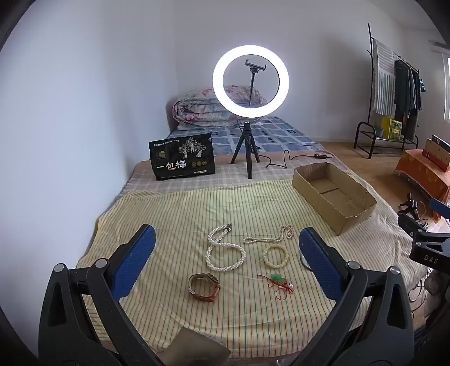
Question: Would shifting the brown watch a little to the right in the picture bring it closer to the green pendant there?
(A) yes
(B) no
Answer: (A)

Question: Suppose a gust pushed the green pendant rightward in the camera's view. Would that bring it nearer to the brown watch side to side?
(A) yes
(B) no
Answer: (B)

